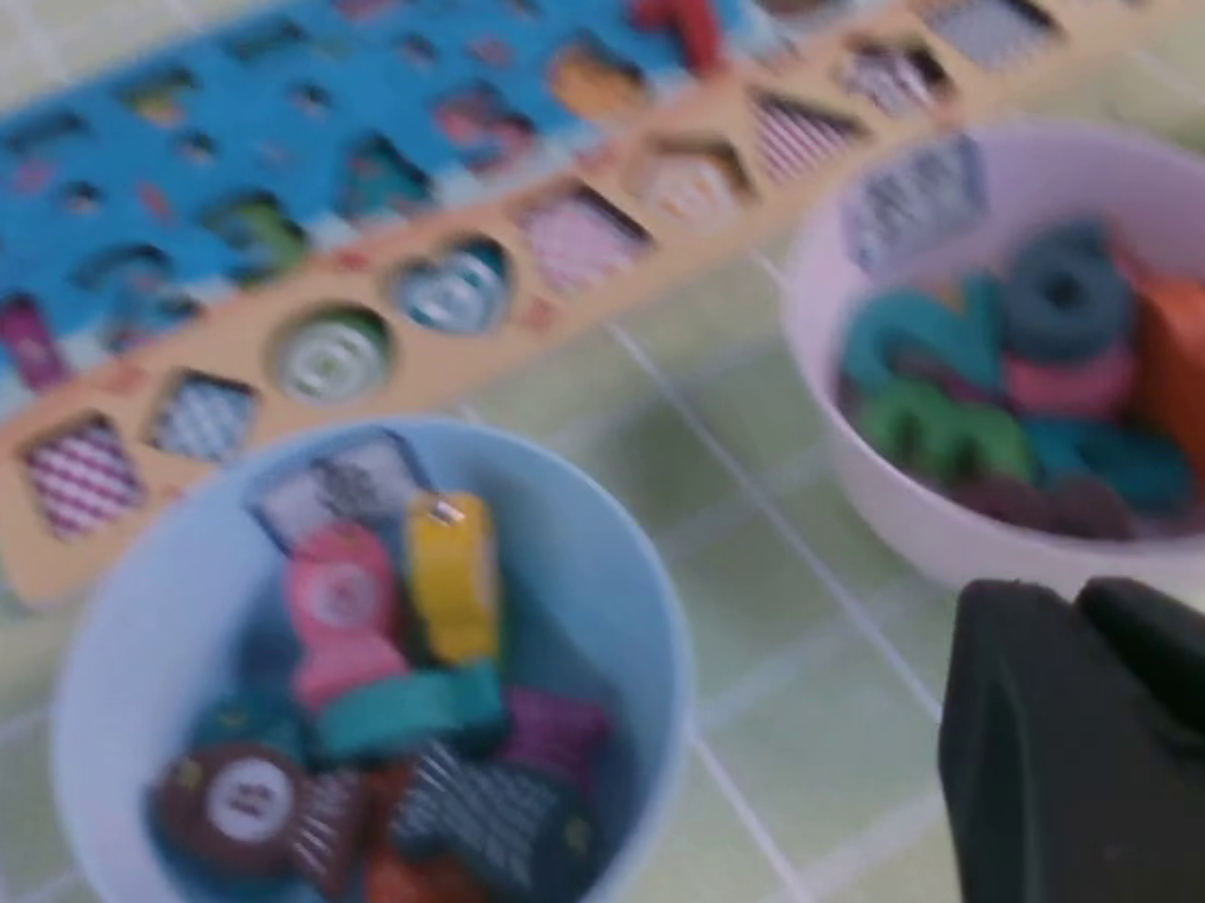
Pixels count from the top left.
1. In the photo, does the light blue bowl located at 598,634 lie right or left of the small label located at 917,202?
left
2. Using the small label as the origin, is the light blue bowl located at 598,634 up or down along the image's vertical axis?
down
